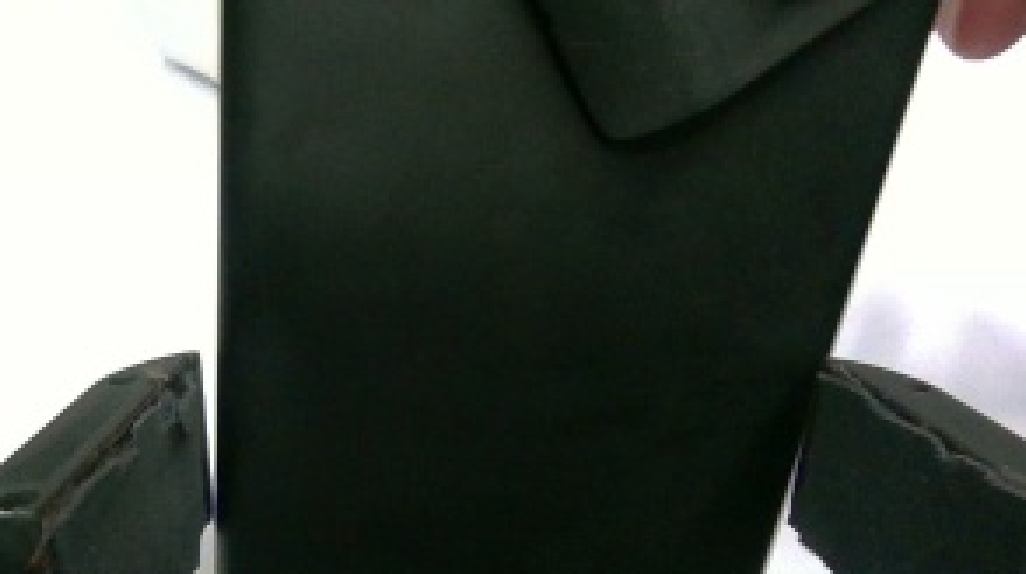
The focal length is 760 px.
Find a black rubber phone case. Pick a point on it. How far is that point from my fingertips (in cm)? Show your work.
Where the fingertips would meet: pixel (499, 425), depth ≈ 11.4 cm
Black rubber phone case: pixel (544, 222), depth ≈ 7.9 cm
Forward = object depth − fingertip depth = 7.9 − 11.4 = -3.5 cm
Right of the fingertips ≈ 0.2 cm
Down from the fingertips ≈ -2.3 cm
Distance = √(forward² + right² + down²) = √((-3.5)² + 0.2² + (-2.3)²) = 4.2 cm
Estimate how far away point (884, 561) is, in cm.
8.0
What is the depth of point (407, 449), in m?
0.086
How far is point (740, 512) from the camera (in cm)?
9.4
